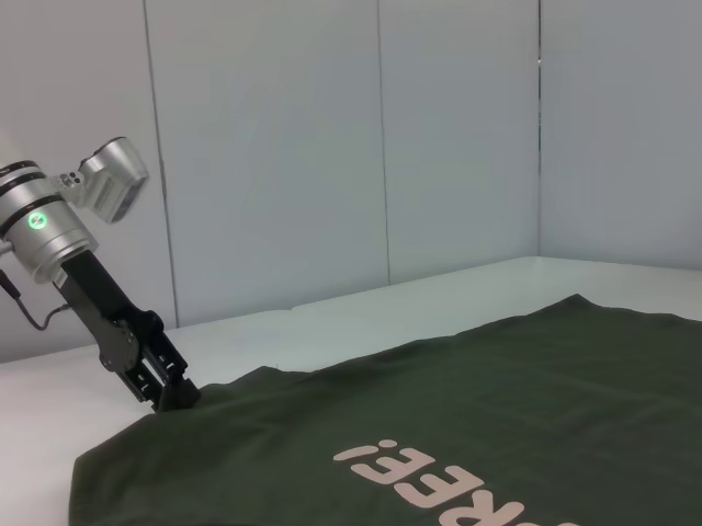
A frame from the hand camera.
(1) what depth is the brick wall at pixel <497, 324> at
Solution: I'd need a view that shows the brick wall, and this one doesn't.
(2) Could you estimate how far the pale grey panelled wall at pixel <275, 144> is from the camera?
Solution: The camera is separated from the pale grey panelled wall at pixel <275, 144> by 1003 mm.
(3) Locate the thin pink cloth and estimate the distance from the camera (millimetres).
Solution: I can't find the thin pink cloth in this picture.
